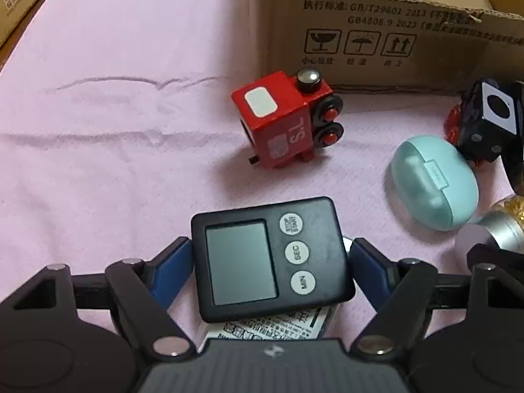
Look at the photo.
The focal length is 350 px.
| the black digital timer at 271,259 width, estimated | 6.5 centimetres |
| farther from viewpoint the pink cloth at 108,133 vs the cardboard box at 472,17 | the pink cloth |
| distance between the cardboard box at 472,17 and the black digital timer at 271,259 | 17.3 centimetres |
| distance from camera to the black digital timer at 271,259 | 14.2 centimetres |
